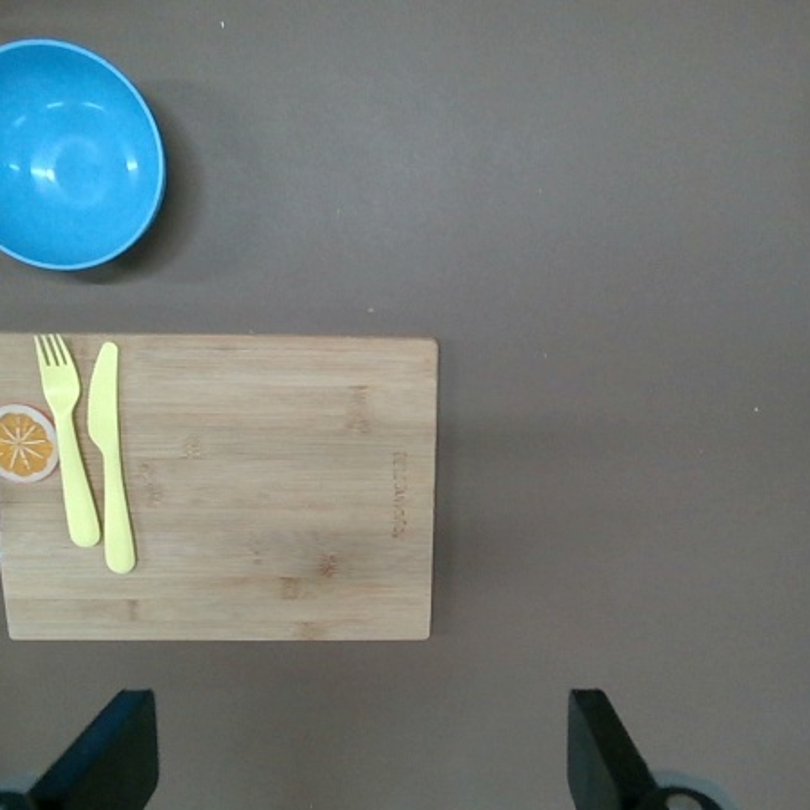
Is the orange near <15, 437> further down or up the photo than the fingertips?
up
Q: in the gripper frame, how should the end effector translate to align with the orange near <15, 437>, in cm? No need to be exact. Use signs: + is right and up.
-27, 4
